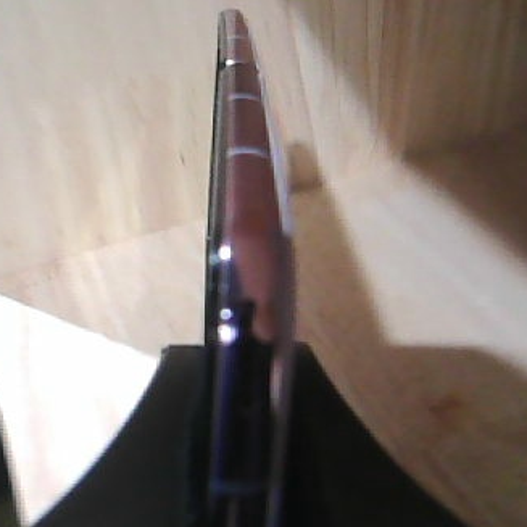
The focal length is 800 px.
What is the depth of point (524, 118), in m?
0.413
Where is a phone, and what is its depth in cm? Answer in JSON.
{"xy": [252, 282], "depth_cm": 8.9}
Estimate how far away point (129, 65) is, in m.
0.303
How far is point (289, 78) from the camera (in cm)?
33.8
